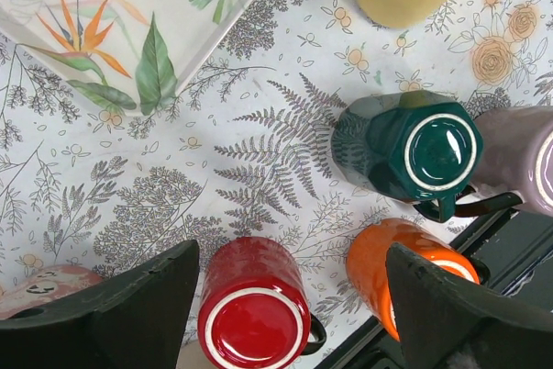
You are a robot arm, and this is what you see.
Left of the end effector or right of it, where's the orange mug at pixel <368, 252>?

right

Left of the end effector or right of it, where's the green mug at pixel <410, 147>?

right

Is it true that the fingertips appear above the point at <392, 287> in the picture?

Yes.

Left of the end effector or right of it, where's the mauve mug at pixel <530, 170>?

right

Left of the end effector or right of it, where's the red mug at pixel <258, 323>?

left

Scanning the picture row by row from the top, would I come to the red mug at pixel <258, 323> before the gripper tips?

No.

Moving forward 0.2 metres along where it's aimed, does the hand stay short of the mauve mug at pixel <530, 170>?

No.

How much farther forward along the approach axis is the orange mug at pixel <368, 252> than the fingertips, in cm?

8.5

